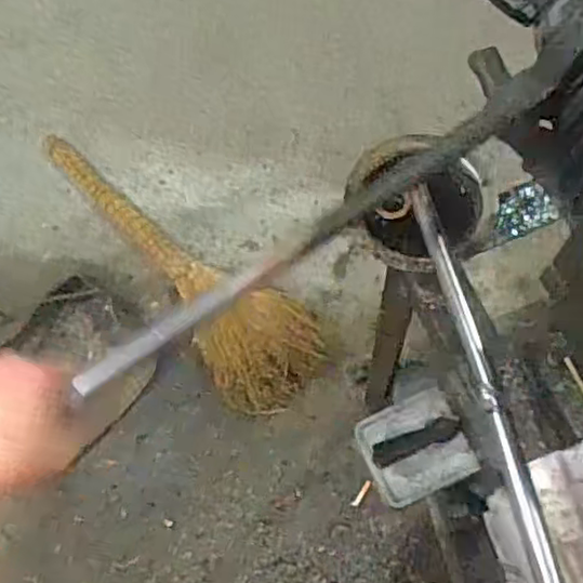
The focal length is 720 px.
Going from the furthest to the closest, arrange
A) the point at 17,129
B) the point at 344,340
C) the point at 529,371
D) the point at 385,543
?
the point at 17,129, the point at 344,340, the point at 385,543, the point at 529,371

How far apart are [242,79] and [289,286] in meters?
0.54

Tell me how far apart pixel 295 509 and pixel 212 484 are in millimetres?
162

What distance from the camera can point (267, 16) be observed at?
5.522 feet

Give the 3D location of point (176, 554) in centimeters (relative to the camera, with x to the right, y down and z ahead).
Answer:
(-20.8, 47.8, 130.8)

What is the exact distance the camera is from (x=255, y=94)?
1681 mm

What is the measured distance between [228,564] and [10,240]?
32.18 inches

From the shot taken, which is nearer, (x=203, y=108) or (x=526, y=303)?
(x=526, y=303)

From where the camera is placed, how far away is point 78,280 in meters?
1.46

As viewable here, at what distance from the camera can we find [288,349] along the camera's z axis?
4.479 feet

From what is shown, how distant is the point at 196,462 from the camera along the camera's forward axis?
1352 mm

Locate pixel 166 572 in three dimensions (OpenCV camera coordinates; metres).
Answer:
(-0.226, 0.508, 1.300)

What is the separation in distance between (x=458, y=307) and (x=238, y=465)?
0.91 metres

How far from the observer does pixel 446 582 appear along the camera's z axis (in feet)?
4.08

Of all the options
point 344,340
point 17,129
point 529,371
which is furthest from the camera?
point 17,129

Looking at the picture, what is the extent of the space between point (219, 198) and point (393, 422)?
0.92 m

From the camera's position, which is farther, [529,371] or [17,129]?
[17,129]

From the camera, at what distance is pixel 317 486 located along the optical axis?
1.33 m

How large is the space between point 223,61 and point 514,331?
123.4 centimetres

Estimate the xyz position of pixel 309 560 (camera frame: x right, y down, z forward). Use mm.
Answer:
(33, 483, 1283)

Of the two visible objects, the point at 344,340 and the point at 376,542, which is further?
the point at 344,340

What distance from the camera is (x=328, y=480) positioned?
133.4 centimetres

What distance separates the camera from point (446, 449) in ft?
2.22
